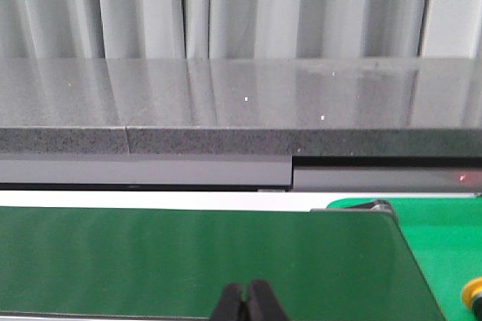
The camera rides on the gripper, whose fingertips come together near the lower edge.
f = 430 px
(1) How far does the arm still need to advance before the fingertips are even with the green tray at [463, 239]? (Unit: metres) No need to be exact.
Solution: Around 0.34 m.
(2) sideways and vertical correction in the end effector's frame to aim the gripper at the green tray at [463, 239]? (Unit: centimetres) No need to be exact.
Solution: Right: 24 cm, down: 14 cm.
